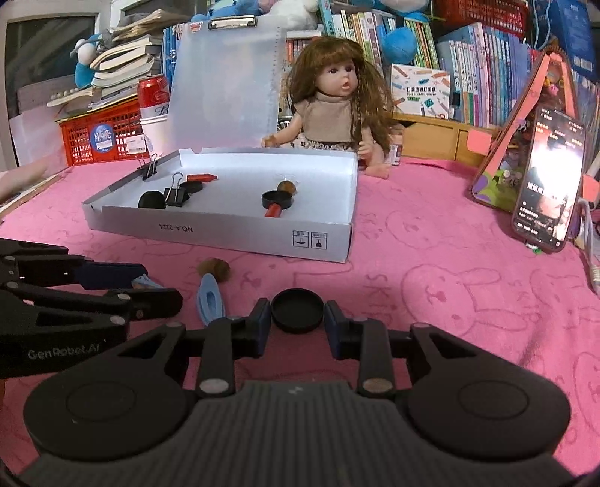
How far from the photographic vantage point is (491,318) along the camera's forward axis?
0.162 metres

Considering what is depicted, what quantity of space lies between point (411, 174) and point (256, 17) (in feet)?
1.392

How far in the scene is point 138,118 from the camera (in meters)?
0.521

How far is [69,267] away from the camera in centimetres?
13.5

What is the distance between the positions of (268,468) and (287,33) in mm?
589

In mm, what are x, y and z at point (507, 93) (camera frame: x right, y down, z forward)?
(445, -307, 402)

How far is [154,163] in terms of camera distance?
37.7 centimetres

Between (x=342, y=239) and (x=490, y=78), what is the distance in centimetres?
52.3

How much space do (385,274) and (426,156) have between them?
1.227 feet

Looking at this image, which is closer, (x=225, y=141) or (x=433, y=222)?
(x=433, y=222)

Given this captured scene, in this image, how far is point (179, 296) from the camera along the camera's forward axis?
0.552 ft

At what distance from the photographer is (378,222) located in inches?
11.21

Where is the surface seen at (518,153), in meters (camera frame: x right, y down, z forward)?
(0.292, -0.112, 0.269)

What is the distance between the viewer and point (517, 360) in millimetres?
127

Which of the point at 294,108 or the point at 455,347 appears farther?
the point at 294,108

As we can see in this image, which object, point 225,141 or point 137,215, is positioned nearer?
point 137,215

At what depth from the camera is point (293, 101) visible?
443 mm

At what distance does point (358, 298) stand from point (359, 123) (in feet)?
1.040

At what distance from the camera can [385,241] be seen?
252 millimetres

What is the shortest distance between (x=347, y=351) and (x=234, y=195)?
27.4cm

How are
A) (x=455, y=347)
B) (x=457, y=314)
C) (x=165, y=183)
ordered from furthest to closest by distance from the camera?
(x=165, y=183)
(x=457, y=314)
(x=455, y=347)

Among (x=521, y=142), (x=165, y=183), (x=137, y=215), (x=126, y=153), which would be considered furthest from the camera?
(x=126, y=153)

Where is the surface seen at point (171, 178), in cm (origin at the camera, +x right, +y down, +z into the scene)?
(-19.3, -9.4, 39.7)
